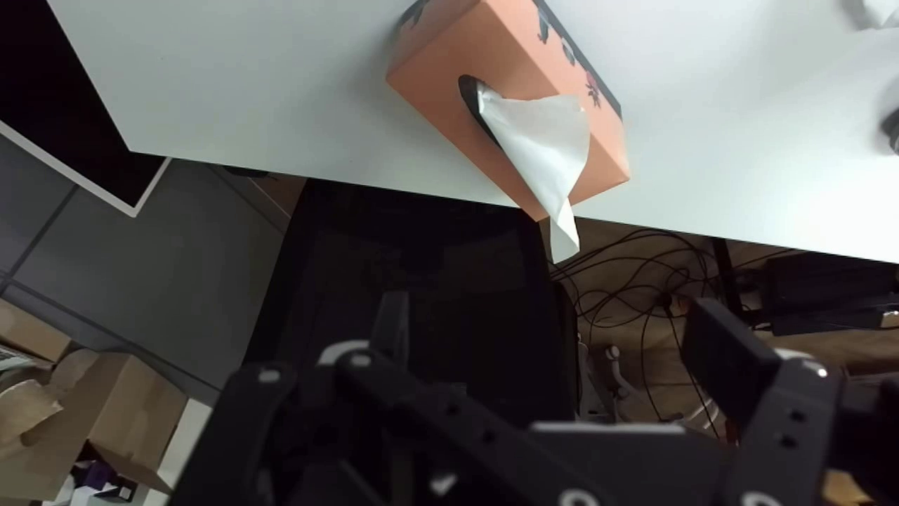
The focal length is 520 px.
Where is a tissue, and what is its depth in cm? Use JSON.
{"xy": [538, 127], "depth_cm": 42.2}
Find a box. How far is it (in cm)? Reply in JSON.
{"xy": [497, 41], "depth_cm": 41.0}
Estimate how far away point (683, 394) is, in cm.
265.2
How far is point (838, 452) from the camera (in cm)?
11.6
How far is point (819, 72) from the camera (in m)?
0.538
